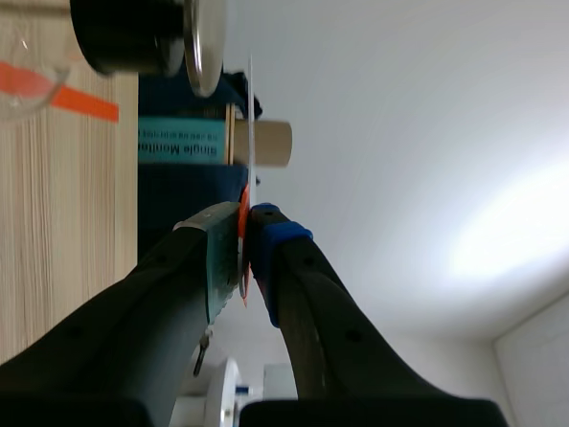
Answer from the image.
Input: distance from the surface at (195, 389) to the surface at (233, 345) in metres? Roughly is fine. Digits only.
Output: 0.3
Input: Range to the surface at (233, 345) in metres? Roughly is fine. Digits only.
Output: 2.5
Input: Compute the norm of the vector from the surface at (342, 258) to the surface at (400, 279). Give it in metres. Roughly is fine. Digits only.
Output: 0.4
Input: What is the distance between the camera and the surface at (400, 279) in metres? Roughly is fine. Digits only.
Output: 1.9
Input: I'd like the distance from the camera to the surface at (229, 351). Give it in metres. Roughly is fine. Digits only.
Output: 2.5
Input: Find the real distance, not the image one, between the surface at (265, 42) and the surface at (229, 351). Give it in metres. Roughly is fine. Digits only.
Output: 2.0
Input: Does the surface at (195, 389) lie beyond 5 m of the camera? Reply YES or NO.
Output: NO
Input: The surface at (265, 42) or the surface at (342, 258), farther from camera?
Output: surface at (342, 258)
